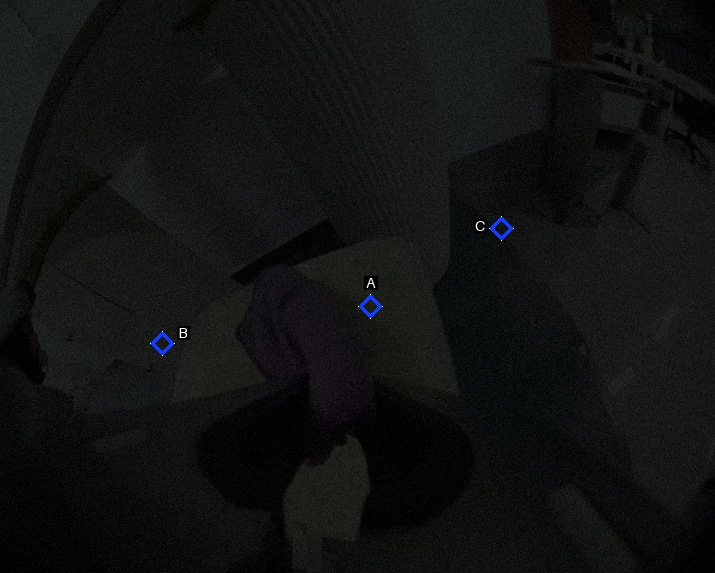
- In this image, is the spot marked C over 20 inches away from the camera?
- Yes.
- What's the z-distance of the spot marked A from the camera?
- 6.0 inches.
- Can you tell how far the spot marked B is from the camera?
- 13.8 inches.
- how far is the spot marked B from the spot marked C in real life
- 55.2 inches.
